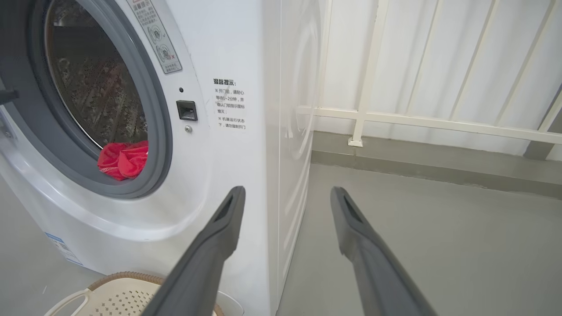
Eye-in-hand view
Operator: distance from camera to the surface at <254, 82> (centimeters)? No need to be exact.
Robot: 19 cm
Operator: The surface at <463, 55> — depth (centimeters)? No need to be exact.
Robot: 82 cm
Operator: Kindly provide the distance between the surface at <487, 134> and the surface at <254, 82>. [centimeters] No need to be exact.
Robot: 115 cm
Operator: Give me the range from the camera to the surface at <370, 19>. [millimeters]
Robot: 814 mm
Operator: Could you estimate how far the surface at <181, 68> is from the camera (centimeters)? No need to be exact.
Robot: 22 cm
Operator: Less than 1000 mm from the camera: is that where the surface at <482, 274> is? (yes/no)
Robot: yes
